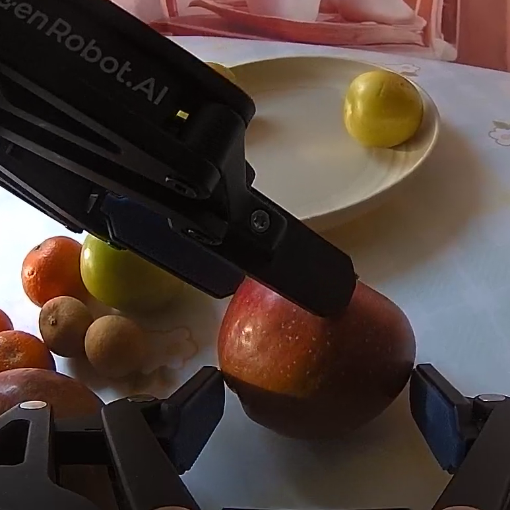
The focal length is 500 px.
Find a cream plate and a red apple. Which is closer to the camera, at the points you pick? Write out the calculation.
Cream plate: pixel (313, 168), depth ≈ 28.6 cm
Red apple: pixel (316, 366), depth ≈ 12.0 cm
Comparison: 12.0 < 28.6
Closer to the camera: red apple
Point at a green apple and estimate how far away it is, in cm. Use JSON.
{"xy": [121, 280], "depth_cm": 20.2}
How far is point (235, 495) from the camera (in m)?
0.160
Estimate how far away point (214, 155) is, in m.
0.080
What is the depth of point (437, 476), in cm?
15.8
